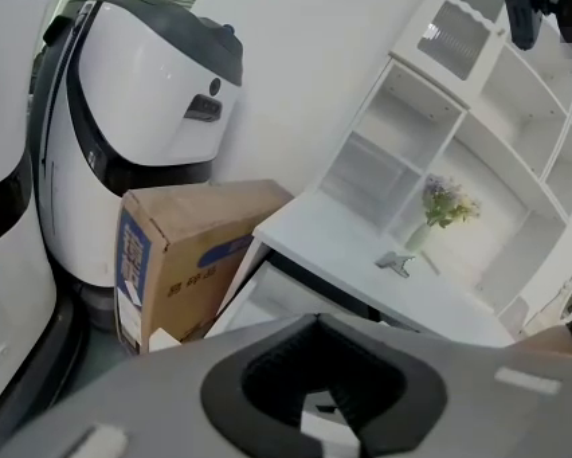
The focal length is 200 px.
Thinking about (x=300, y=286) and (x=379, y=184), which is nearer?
(x=300, y=286)

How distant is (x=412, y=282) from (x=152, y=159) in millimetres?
734

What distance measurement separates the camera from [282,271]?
449 mm

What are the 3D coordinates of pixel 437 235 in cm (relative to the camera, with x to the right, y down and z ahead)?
(67.5, 3.8, 75.9)

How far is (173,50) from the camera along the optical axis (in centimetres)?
33.3

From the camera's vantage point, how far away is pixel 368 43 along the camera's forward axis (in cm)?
59.5

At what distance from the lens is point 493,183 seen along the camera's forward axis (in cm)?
60.6

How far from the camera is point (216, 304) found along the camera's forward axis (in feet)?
2.222

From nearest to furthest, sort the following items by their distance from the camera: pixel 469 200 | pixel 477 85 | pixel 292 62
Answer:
pixel 477 85 → pixel 469 200 → pixel 292 62

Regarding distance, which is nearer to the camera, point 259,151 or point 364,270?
point 364,270

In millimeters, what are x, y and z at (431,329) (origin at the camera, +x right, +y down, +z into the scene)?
(252, 186, 285)

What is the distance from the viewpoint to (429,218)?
0.641m

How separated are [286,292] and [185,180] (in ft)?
1.651

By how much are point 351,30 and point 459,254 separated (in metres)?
1.137

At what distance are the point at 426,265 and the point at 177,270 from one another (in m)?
0.792

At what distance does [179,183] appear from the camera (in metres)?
0.630

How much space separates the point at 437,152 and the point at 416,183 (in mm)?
116

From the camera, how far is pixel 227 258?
0.537 m

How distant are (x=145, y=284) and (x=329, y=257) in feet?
1.169

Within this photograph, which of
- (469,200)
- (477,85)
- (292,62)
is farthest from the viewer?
(292,62)

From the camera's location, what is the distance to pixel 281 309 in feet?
1.516

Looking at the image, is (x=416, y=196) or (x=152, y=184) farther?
(x=416, y=196)

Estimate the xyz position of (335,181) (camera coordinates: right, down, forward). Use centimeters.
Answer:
(20.4, -19.9, 82.0)
